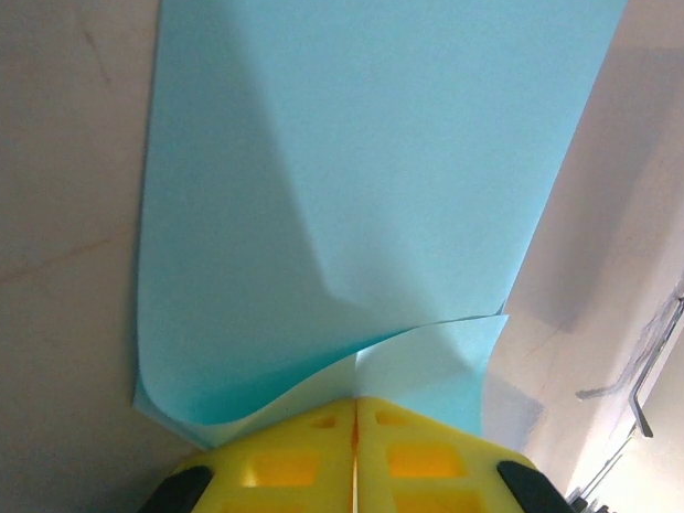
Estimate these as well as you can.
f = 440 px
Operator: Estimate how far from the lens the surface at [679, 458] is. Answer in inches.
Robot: 22.0 inches
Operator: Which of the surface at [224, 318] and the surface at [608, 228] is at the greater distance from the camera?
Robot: the surface at [608, 228]
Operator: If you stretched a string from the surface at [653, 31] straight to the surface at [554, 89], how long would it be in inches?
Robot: 2.3 inches
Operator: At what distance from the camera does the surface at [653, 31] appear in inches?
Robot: 5.0 inches
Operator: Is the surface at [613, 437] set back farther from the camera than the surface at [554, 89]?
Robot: yes
